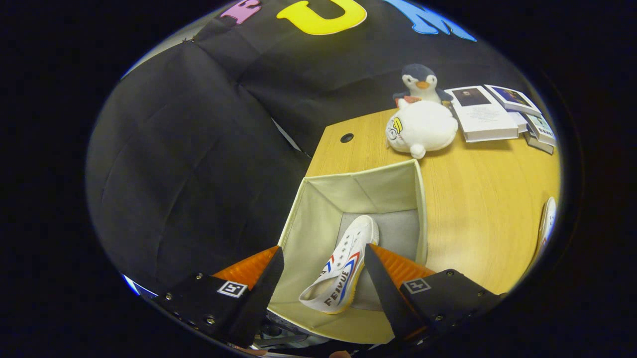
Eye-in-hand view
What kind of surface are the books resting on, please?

They are resting on a light wood-coloured tabletop.

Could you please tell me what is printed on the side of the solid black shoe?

The shoe is actually white, with red and blue stripes and the word FEIYUE on its side.

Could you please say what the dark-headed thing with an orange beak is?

A plush penguin

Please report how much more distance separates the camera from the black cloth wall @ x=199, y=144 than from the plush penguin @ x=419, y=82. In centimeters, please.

26.0

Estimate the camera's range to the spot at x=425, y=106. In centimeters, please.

29.1

